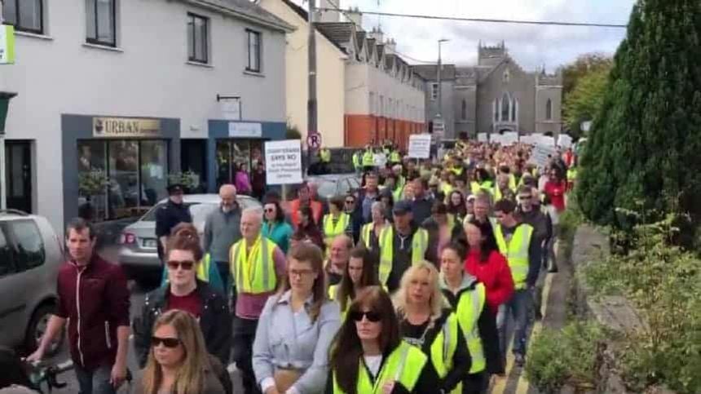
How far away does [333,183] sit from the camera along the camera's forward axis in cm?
2373

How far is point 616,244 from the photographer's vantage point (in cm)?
1117

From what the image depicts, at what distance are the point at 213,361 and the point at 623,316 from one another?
12.5 feet

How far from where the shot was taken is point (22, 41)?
18.6 metres

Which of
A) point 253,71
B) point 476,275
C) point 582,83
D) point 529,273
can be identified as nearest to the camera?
point 476,275

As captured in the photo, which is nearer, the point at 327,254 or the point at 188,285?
the point at 188,285

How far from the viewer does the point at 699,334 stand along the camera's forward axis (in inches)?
233

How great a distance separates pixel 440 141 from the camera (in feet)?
180

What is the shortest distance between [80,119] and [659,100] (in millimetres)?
13110

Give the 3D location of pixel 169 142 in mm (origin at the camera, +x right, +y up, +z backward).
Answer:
(-4561, 1380, -24562)

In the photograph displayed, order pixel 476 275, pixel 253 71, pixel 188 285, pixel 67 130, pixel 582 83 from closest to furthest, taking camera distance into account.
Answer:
pixel 188 285 < pixel 476 275 < pixel 67 130 < pixel 253 71 < pixel 582 83

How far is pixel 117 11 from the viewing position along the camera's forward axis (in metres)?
21.9

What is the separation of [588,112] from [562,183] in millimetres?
36026

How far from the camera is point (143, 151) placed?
23.4 meters

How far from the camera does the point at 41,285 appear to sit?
980 cm

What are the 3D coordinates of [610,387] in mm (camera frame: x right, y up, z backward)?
(1672, -1224, -6242)

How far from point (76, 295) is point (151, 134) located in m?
17.5

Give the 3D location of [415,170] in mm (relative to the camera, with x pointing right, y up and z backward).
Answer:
(1370, 552, -20562)

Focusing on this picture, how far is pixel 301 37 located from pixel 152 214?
113ft

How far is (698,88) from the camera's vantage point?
1105 cm

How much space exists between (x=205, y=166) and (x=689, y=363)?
2242cm

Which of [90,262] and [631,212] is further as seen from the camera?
[631,212]

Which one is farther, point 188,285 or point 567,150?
point 567,150
